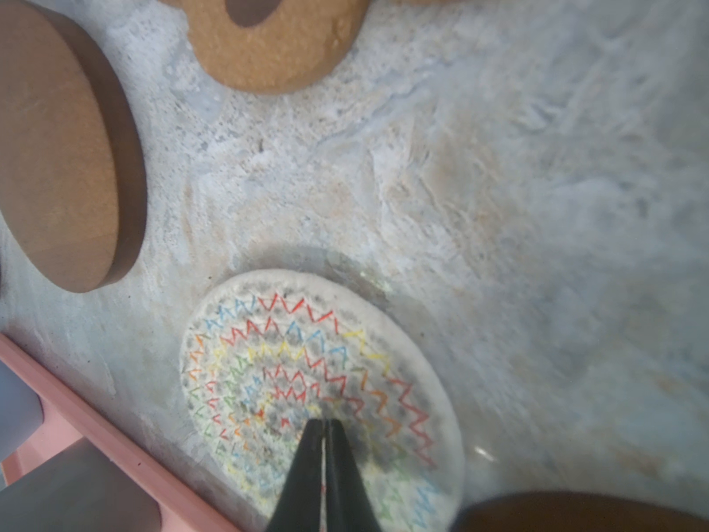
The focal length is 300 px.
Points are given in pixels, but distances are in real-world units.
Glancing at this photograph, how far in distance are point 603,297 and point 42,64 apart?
0.185m

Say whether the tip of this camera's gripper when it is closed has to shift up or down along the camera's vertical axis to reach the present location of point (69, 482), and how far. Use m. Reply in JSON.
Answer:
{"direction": "down", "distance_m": 0.057}

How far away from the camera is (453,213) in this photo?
0.241ft

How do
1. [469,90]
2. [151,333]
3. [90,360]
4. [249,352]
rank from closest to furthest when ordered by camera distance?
[469,90] → [249,352] → [151,333] → [90,360]

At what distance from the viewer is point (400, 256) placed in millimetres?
81

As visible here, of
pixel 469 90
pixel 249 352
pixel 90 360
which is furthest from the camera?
pixel 90 360

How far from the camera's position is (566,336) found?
0.072 m

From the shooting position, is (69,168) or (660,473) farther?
(69,168)

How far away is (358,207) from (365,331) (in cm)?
3.1

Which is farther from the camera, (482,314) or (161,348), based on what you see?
(161,348)

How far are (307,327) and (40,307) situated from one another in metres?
0.201

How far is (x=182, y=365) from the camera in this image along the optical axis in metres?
0.113

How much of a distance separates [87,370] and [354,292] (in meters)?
0.185

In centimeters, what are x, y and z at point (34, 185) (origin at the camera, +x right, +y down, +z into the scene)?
(-14.4, -3.4, 11.9)

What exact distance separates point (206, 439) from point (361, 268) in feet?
0.327

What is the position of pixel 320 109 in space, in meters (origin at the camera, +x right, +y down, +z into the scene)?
(-0.009, -0.039, 0.078)

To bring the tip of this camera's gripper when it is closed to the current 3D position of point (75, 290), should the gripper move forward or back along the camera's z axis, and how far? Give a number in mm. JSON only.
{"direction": "forward", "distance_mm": 33}

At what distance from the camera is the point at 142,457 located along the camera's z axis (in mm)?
151

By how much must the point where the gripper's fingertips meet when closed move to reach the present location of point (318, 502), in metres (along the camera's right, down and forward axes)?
(0.004, -0.003, -0.031)

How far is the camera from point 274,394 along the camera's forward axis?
100 millimetres

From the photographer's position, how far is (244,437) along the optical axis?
111mm

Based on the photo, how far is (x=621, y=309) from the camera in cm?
6.7

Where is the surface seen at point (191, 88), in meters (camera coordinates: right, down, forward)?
(-0.052, -0.053, 0.090)

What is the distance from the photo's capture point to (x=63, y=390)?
0.557 feet

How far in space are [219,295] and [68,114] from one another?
3.38 inches

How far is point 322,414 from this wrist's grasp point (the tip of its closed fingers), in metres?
0.006
